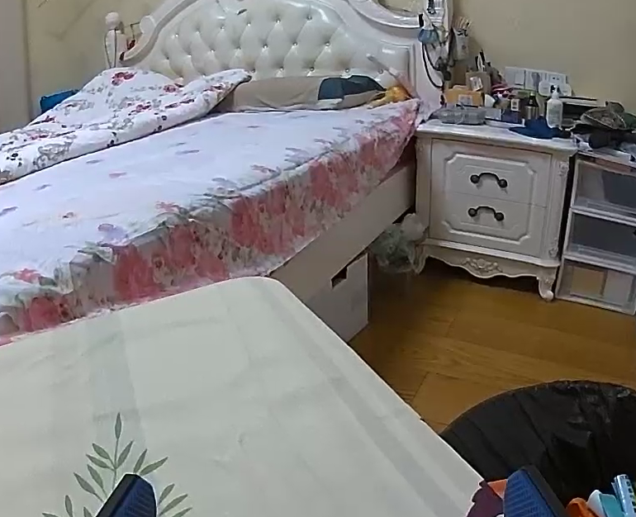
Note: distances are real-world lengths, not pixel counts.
spatial distance point 608,211 to point 104,139	162 centimetres
point 560,466 farther than point 176,490 by	14 centimetres
sensor-to-point 468,246 distance	172 centimetres
range offset point 608,211 behind point 228,456	123 centimetres
point 468,246 ↔ point 560,466 distance	140 centimetres
measured depth of point 104,139	144 centimetres
point 337,365 z-depth	33 centimetres
